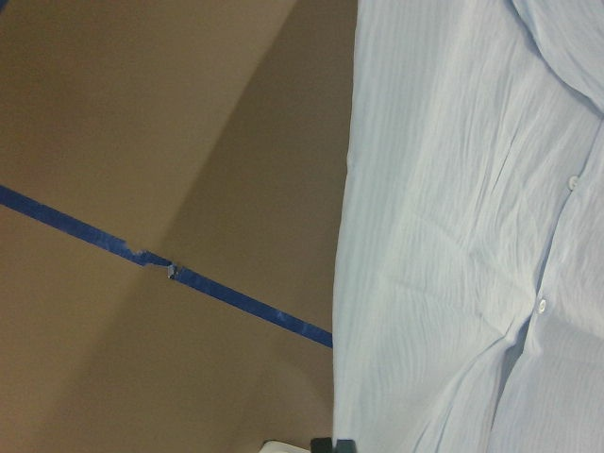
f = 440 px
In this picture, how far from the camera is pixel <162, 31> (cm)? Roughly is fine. I'd say 27 centimetres.
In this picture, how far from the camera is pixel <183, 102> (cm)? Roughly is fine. I'd say 27 centimetres.
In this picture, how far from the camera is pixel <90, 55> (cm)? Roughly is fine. I'd say 26 centimetres.
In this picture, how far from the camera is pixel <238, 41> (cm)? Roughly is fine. I'd say 28 centimetres.
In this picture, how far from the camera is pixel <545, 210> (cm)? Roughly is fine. I'd say 36 centimetres.
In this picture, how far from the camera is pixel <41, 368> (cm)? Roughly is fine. I'd say 26 centimetres.
